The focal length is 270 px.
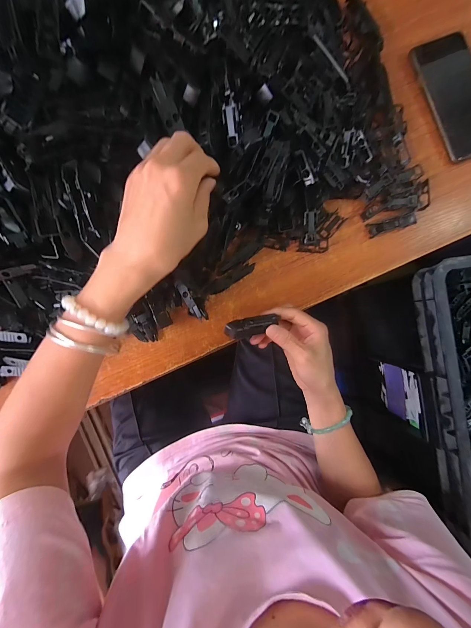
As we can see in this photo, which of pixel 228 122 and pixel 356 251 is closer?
pixel 228 122

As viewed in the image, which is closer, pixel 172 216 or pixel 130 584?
pixel 172 216

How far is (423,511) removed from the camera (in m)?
0.31

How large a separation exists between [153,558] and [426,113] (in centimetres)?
62.0

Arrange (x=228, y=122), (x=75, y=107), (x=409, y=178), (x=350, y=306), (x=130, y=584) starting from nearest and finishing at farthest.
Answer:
(x=130, y=584)
(x=75, y=107)
(x=228, y=122)
(x=409, y=178)
(x=350, y=306)

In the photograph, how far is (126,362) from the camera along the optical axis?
34.7 cm

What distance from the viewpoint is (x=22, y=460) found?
0.21 meters

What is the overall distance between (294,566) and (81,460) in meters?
0.91

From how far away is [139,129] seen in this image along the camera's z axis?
0.858 feet

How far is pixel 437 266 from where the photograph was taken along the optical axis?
0.36 metres

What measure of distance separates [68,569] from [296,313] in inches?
11.55

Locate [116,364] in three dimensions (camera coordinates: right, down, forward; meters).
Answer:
(-0.153, 0.065, 0.346)

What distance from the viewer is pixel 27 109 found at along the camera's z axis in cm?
23.2

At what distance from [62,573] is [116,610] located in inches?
2.02

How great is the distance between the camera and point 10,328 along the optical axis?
0.32 meters

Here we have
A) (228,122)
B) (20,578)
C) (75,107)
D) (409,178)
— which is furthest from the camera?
(409,178)

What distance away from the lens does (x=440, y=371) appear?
36.6cm

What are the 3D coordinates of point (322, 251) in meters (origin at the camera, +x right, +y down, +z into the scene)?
(0.115, -0.083, 0.357)

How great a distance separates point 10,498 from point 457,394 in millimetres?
477

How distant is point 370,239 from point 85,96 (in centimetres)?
35.4

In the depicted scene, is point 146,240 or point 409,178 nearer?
point 146,240

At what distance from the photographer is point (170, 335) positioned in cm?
35.0

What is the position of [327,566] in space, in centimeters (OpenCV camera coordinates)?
(7.3, 19.8, 21.2)
